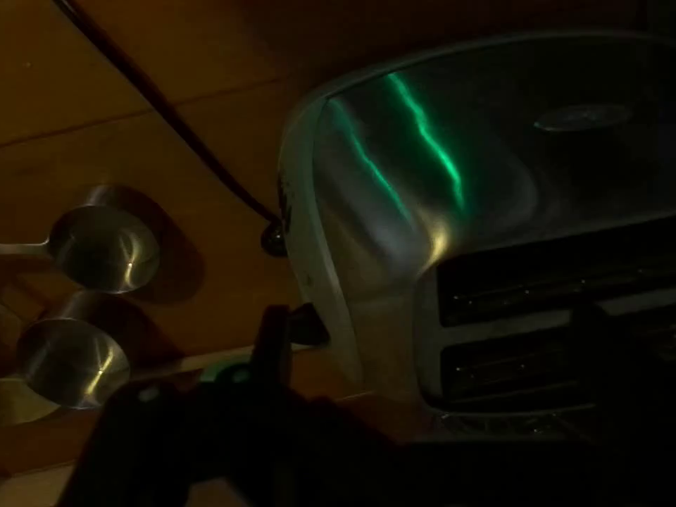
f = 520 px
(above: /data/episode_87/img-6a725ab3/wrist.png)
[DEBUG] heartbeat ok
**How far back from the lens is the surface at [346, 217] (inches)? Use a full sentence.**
Along the camera's viewing axis, the surface at [346, 217] is 9in out.

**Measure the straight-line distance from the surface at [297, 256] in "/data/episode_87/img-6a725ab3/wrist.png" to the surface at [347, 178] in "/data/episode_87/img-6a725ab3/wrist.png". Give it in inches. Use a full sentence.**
Taking depth into account, the surface at [297, 256] in "/data/episode_87/img-6a725ab3/wrist.png" and the surface at [347, 178] in "/data/episode_87/img-6a725ab3/wrist.png" are 2in apart.

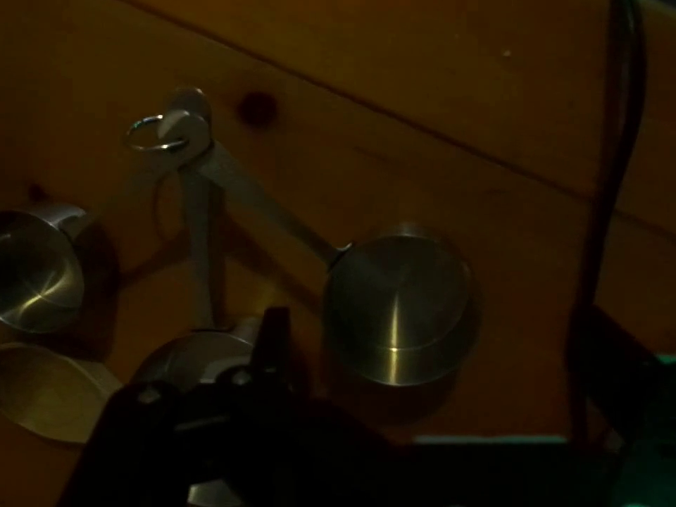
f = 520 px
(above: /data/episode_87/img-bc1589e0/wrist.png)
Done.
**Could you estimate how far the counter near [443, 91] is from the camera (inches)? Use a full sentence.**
Measured from the camera, the counter near [443, 91] is 9in away.

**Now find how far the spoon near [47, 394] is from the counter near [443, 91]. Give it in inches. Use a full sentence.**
The vector from the counter near [443, 91] to the spoon near [47, 394] has a length of 10in.

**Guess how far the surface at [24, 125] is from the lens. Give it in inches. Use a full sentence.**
The estimated depth of the surface at [24, 125] from the camera is 10in.

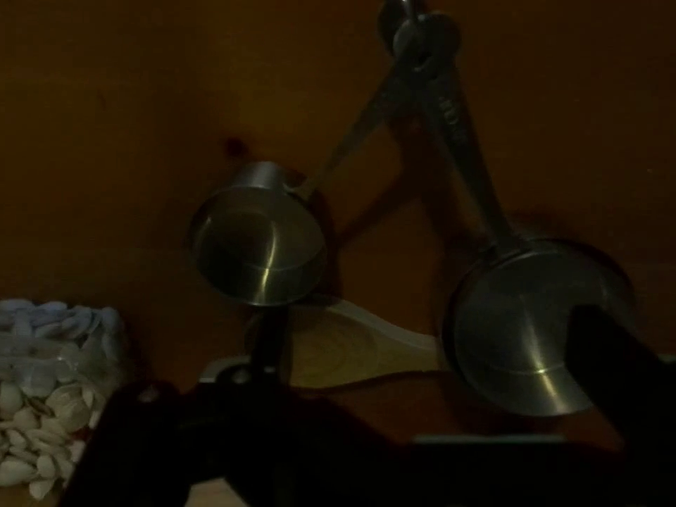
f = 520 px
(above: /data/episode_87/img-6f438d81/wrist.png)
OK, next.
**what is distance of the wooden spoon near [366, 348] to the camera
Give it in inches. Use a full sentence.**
The distance between the lens and the wooden spoon near [366, 348] is 11in.

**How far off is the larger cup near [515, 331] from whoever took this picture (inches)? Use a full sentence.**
The photo places the larger cup near [515, 331] at a depth of 9in.

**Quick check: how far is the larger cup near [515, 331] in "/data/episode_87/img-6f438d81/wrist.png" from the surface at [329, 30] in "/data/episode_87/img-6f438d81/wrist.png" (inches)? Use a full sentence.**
From the larger cup near [515, 331] in "/data/episode_87/img-6f438d81/wrist.png" to the surface at [329, 30] in "/data/episode_87/img-6f438d81/wrist.png" it is 6in.

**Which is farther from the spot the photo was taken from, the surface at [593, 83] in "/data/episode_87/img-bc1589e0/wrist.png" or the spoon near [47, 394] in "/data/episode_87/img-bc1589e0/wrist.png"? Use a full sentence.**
Between the surface at [593, 83] in "/data/episode_87/img-bc1589e0/wrist.png" and the spoon near [47, 394] in "/data/episode_87/img-bc1589e0/wrist.png", the one lying at greater depth is the spoon near [47, 394] in "/data/episode_87/img-bc1589e0/wrist.png".

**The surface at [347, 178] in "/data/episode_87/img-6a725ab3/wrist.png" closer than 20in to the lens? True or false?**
True.

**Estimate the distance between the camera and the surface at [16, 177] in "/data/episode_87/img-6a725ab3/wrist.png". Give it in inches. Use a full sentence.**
Looking through the camera, the surface at [16, 177] in "/data/episode_87/img-6a725ab3/wrist.png" is about 14in away.

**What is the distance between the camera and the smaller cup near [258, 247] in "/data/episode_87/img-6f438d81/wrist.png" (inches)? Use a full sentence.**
From the lens, the smaller cup near [258, 247] in "/data/episode_87/img-6f438d81/wrist.png" is about 10in away.

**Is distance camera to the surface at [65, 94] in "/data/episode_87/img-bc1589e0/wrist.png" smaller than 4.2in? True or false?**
False.

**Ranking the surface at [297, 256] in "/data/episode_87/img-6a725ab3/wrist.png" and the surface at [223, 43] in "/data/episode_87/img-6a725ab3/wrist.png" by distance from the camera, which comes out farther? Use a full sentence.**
Of the surface at [297, 256] in "/data/episode_87/img-6a725ab3/wrist.png" and the surface at [223, 43] in "/data/episode_87/img-6a725ab3/wrist.png", the more remote from the camera is the surface at [223, 43] in "/data/episode_87/img-6a725ab3/wrist.png".

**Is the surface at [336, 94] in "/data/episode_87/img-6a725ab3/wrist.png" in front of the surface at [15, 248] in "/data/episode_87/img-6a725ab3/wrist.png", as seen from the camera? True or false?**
True.

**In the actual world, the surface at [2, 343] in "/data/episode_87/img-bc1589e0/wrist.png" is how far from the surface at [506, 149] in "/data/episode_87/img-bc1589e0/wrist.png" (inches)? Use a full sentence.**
The distance separating the surface at [2, 343] in "/data/episode_87/img-bc1589e0/wrist.png" and the surface at [506, 149] in "/data/episode_87/img-bc1589e0/wrist.png" is roughly 11in.

